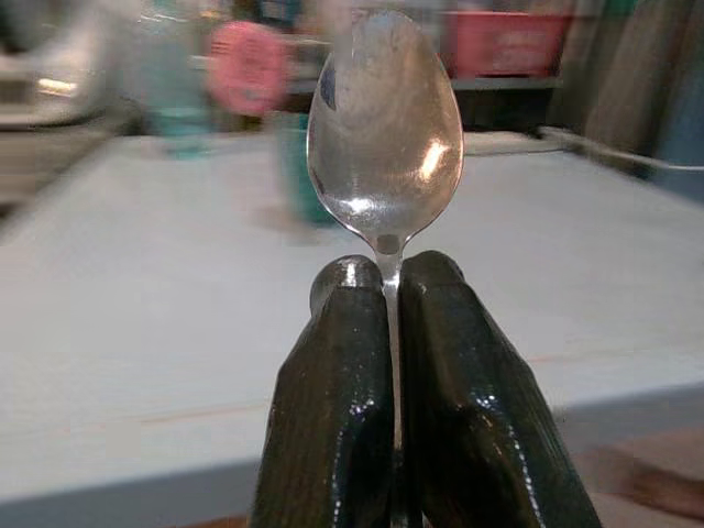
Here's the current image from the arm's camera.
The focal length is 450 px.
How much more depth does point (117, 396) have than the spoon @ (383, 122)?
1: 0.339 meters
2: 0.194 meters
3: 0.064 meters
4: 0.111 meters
4: 0.111 meters
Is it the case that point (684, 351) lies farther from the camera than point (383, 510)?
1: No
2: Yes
2: Yes
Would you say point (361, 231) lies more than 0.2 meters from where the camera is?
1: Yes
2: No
2: No
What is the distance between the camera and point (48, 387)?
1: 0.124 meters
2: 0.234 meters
2: 0.234 meters
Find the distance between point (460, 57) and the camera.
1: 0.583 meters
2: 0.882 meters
2: 0.882 meters
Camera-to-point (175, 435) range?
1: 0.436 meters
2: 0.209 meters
2: 0.209 meters
